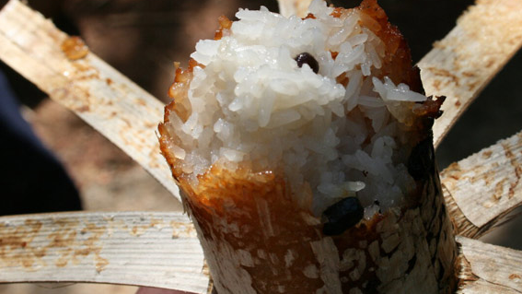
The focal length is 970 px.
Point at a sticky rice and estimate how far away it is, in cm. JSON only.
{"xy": [304, 105], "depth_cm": 13.6}
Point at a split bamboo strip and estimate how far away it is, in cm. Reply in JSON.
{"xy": [80, 83], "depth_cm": 19.0}
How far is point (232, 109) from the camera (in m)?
0.136
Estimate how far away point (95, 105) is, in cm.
18.8
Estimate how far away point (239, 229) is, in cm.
14.2
